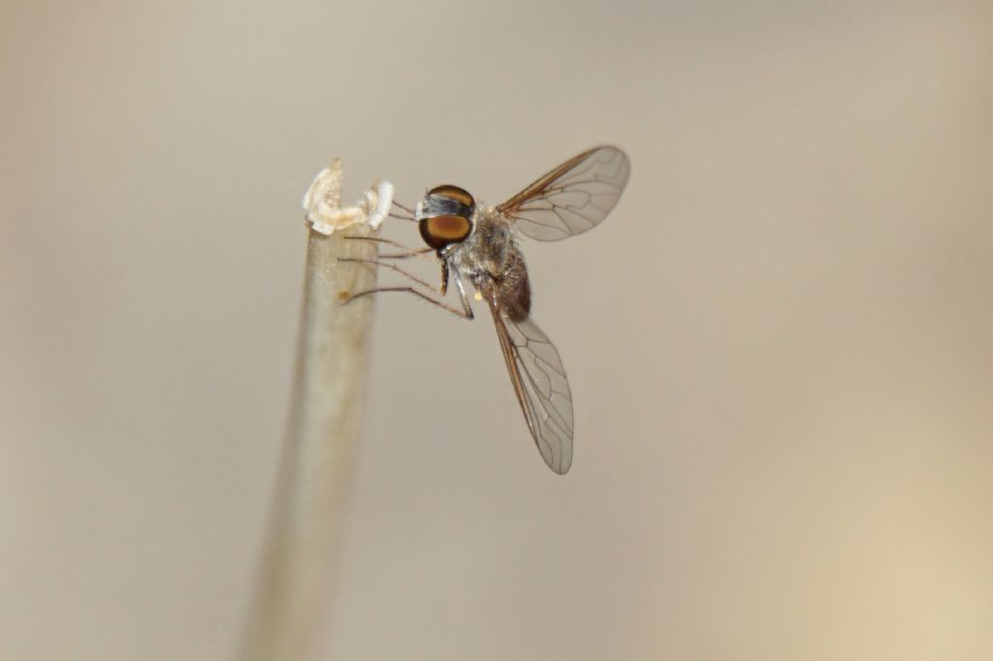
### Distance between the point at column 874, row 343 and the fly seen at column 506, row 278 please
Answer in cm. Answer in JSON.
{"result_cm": 1.9}

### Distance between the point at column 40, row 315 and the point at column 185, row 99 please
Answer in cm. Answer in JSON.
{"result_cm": 1.2}

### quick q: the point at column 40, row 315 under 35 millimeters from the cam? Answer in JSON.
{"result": false}

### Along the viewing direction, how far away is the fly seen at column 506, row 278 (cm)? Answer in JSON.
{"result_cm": 6.5}

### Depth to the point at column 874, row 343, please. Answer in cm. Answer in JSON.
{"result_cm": 7.5}

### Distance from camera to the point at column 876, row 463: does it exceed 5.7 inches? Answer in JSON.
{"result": false}

